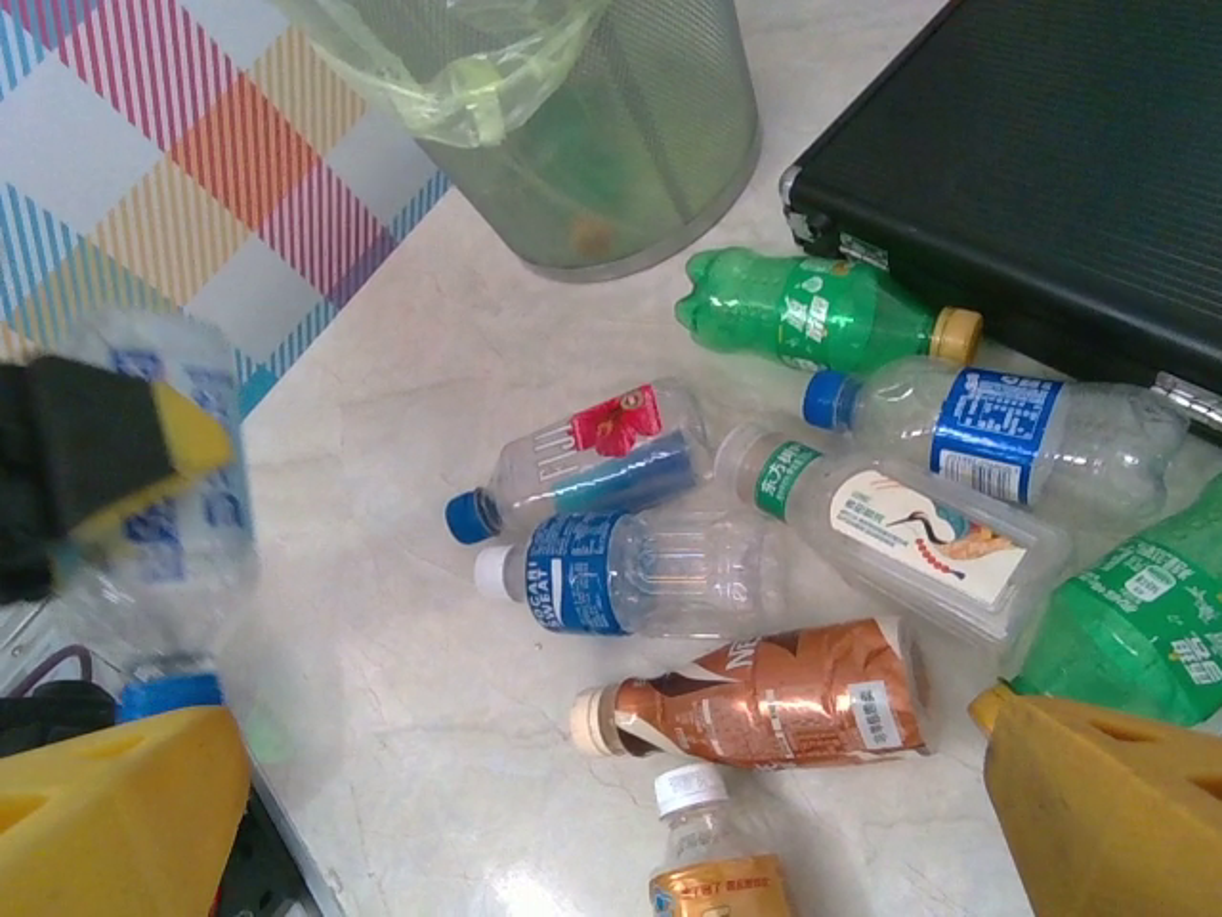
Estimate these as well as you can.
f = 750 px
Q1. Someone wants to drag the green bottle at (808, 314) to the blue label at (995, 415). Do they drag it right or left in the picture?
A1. right

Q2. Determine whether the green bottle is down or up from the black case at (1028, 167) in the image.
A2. down

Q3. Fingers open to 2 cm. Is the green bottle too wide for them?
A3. Yes

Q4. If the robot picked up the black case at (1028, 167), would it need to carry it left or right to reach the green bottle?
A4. left

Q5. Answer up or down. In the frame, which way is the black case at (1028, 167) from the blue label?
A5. up

